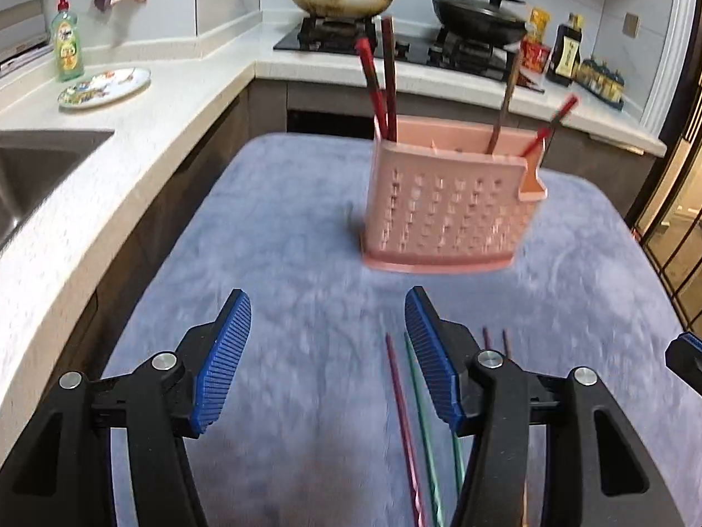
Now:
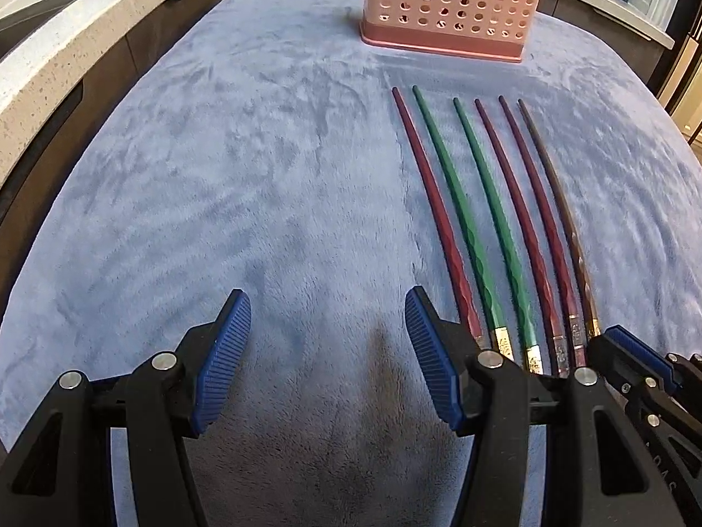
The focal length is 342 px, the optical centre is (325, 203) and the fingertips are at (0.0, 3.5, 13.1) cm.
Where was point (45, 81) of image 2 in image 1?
[64, 304]
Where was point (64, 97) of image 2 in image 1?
[81, 312]
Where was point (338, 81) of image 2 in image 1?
[336, 326]
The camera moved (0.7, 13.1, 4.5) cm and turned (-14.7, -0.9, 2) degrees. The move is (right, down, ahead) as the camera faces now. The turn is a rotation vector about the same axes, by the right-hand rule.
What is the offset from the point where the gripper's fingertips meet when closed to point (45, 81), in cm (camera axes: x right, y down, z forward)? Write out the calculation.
Same point in image 1: (64, 304)
Lens distortion: too large to triangulate
Depth by eye ≈ 19.0 cm
Right of the camera ≈ -22.2 cm
Down from the camera ≈ -9.7 cm
Offset = (right, down, depth) - fingertips = (-22.2, -9.7, 19.0) - (0.0, 3.5, 13.1) = (-22.2, -13.2, 5.9) cm
Would closing now pinch that exact spot? no
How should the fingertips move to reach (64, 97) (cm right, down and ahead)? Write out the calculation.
Same point in image 1: (81, 312)
Lens distortion: too large to triangulate
Depth by eye ≈ 21.7 cm
Right of the camera ≈ -22.2 cm
Down from the camera ≈ -9.0 cm
Offset = (right, down, depth) - fingertips = (-22.2, -9.0, 21.7) - (0.0, 3.5, 13.1) = (-22.2, -12.5, 8.6) cm
Would closing now pinch that exact spot? no
